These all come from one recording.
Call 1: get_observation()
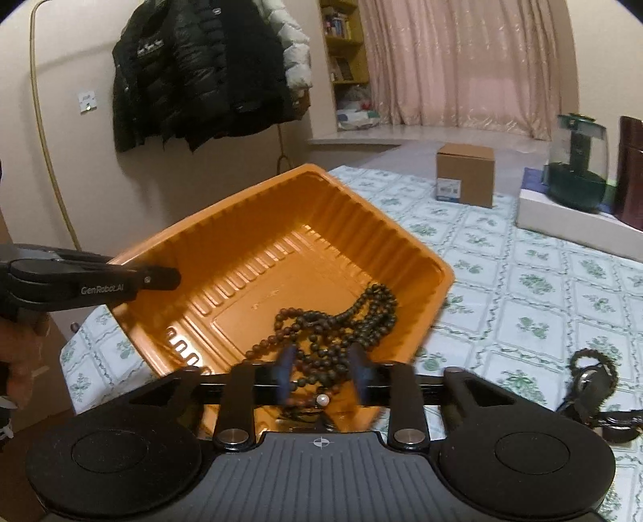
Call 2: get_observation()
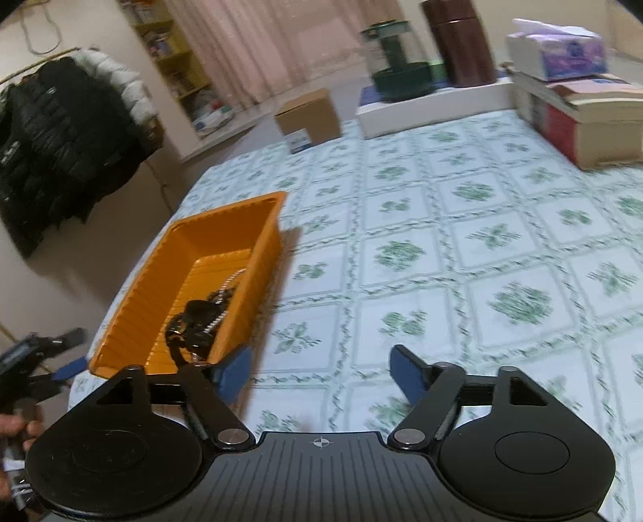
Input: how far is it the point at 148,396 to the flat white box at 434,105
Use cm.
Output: 60.7 centimetres or so.
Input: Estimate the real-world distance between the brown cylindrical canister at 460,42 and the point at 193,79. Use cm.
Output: Around 233.6 centimetres.
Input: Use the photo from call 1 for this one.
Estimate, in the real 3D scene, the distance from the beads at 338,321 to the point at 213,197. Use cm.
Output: They're about 143.7 centimetres apart.
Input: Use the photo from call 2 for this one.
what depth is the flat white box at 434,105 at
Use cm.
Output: I'd say 47.6 centimetres.
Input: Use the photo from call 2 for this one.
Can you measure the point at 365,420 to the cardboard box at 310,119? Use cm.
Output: Roughly 60.6 centimetres in a straight line.
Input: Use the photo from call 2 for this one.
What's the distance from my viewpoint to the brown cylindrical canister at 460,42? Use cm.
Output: Maybe 39.1 centimetres.
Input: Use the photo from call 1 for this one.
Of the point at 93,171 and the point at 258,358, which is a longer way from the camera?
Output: The point at 93,171, by depth.
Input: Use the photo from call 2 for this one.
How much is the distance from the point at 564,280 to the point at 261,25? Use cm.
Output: About 234.4 centimetres.
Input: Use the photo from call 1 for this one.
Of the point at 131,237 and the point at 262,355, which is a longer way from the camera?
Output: The point at 131,237 is farther.
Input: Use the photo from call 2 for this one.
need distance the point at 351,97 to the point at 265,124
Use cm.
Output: Around 35.8 centimetres.
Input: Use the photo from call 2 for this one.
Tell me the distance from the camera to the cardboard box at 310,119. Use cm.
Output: About 59.9 centimetres.
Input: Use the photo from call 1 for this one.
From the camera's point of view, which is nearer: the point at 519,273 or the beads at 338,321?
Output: The beads at 338,321, I think.
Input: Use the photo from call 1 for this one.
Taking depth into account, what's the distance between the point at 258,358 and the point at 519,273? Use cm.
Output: Best guess: 34.6 centimetres.
